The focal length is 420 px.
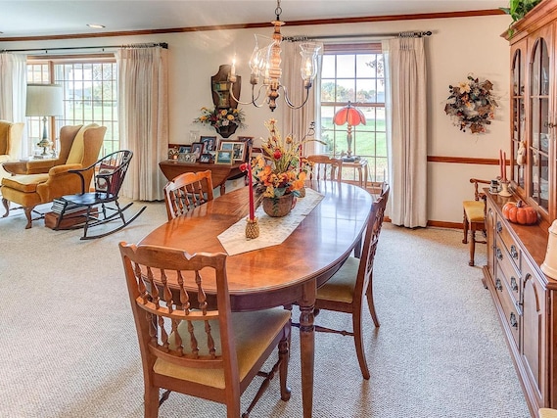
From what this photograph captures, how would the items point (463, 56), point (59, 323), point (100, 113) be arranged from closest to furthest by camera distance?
1. point (59, 323)
2. point (463, 56)
3. point (100, 113)

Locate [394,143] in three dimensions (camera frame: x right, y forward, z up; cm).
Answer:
(132, 483, 75)

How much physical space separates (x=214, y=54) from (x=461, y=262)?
3950mm

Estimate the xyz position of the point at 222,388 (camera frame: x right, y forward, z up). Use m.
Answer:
(-0.19, 1.42, -0.60)

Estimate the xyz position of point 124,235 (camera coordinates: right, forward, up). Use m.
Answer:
(-1.65, 4.50, -0.28)

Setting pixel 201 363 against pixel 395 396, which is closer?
pixel 201 363

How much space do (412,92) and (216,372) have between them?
4.09 meters

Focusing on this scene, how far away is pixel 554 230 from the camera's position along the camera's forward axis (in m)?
1.64

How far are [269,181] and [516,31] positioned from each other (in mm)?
1945

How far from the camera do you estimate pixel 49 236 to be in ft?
14.7

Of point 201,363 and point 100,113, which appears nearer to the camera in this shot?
point 201,363

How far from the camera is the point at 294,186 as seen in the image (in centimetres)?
235

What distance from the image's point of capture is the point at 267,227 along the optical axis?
7.34 feet

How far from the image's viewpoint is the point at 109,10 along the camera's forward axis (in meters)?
4.75

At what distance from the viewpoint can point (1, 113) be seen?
6.73m

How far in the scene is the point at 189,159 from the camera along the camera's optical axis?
5523mm

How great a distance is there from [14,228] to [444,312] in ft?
14.8

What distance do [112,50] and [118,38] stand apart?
0.64 ft

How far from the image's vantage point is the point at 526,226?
2.28 m

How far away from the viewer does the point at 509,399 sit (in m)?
1.97

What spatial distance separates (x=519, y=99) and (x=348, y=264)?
1762 millimetres

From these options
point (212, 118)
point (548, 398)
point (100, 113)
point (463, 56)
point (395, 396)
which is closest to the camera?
point (548, 398)
